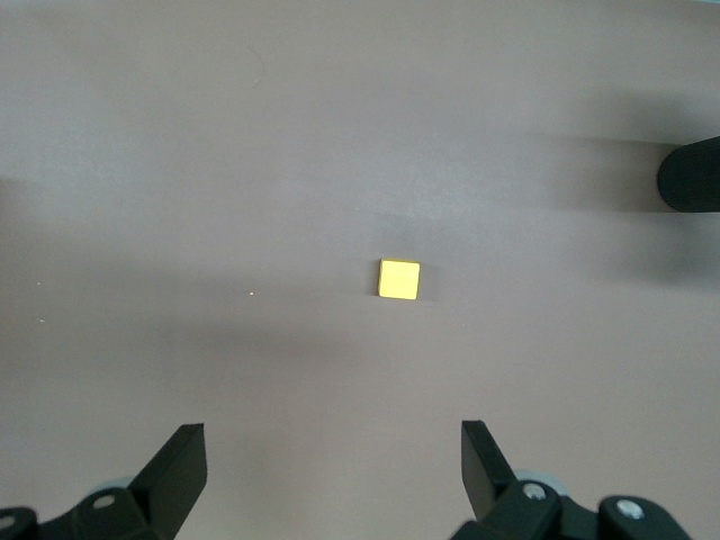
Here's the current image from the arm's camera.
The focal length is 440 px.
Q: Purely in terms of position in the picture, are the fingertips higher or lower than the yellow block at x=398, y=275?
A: In the picture, the fingertips appear lower than the yellow block at x=398, y=275.
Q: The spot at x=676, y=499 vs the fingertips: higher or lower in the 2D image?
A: In the 2D image, the spot at x=676, y=499 appears lower than the fingertips.
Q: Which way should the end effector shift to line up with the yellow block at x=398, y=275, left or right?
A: Right, that's it.
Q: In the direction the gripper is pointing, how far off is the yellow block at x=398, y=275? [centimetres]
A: 42.4 centimetres along the approach axis.
